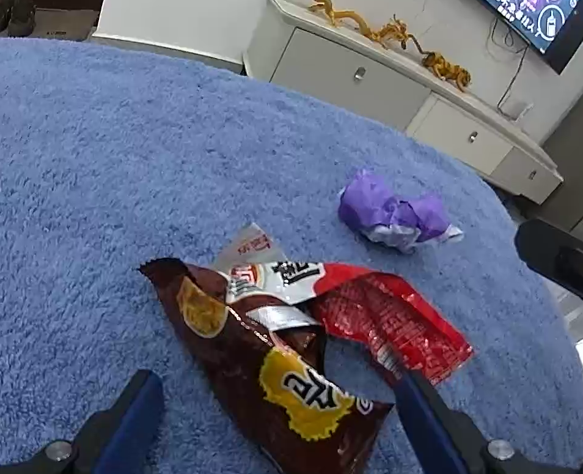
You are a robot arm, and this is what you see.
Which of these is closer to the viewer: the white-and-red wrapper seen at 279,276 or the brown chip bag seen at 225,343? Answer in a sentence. That's the brown chip bag.
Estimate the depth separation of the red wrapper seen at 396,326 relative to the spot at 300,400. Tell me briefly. Looks like 4.2 cm.
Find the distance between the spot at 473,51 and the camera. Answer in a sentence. The depth is 145.0 cm.
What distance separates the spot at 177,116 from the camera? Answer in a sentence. I'd say 22.9 cm.
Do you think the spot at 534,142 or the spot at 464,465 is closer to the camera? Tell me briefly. Going with the spot at 464,465.
